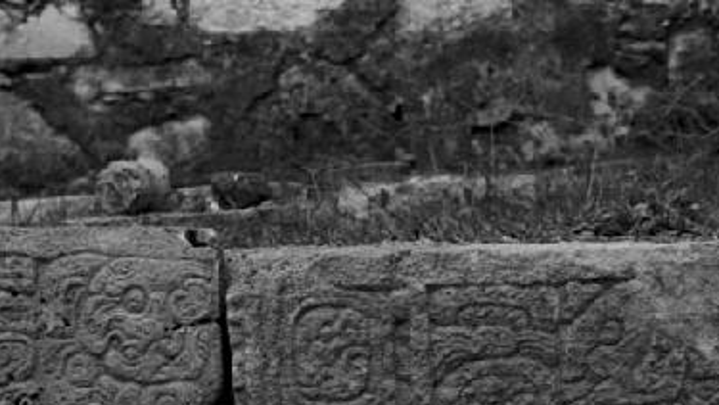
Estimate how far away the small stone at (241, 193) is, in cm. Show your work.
Edges: (210, 191), (272, 190)
Physical size ≈ 18.1 cm
Apparent size = sqrt((272 - 210)^2 + (191 - 190)^2) = 62 px
Focal length ≈ 1360 px
Depth = focal length * physical size / apparent size = 1360 * 18.1 / 62 = 397.0 cm
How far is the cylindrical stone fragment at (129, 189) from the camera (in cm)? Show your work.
Edges: (96, 186), (171, 187)
Physical size ≈ 21.5 cm
Apparent size = sqrt((171 - 96)^2 + (187 - 186)^2) = 75 px
Depth = focal length * physical size / apparent size = 1360 * 21.5 / 75 = 389.9 cm
